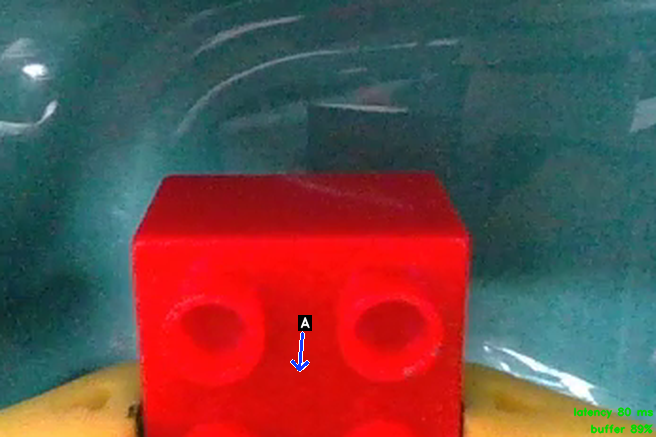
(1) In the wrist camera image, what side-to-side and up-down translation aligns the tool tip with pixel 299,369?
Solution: 0.00 m to the left, then 0.02 m up.
